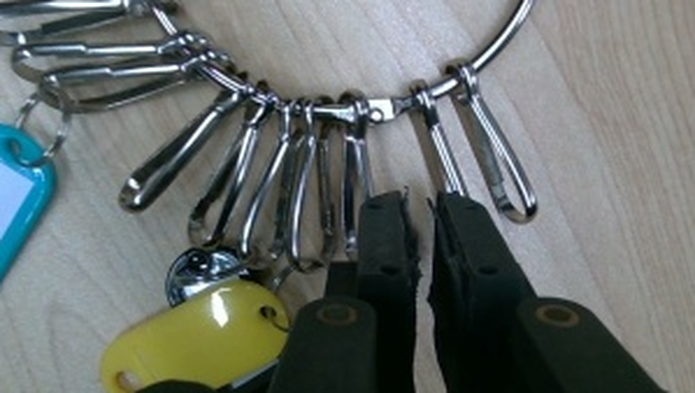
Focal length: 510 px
Is the spot at pixel 363,352 at a shallower depth than the yellow tag seen at 194,336? True or false?
true
Distance of the spot at pixel 396,312 from the lens?
About 7.5 centimetres from the camera.
how far is the yellow tag seen at 194,336 from the spot at pixel 396,312 in real life
Somewhere around 5.8 centimetres.
